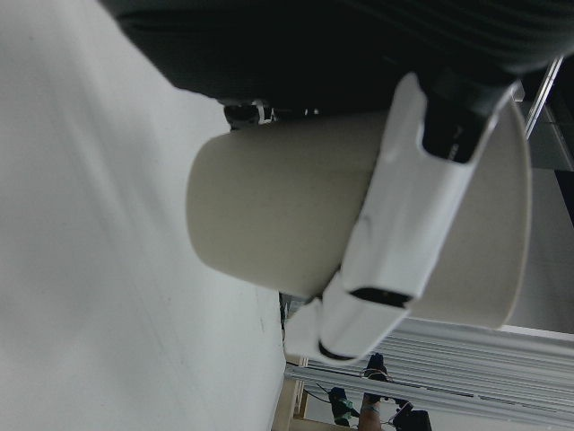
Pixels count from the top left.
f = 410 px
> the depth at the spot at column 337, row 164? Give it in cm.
The depth is 11.5 centimeters.
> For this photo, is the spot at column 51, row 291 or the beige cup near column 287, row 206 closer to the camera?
The beige cup near column 287, row 206, by the look of it.
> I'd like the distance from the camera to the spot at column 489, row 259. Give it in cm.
Its depth is about 10.5 centimeters.
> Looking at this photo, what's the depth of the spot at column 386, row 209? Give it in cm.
Roughly 8.9 centimeters from the viewpoint.
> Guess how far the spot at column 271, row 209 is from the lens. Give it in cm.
11.9 centimeters from the camera.
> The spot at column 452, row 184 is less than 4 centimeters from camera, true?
No
